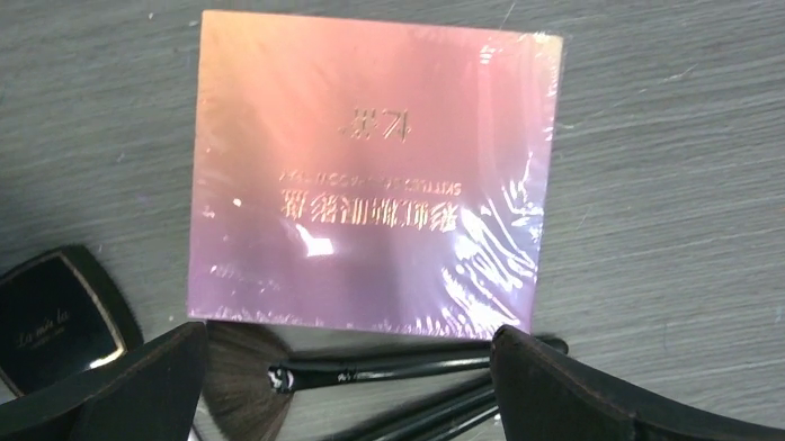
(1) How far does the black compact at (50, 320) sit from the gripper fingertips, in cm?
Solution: 16.9
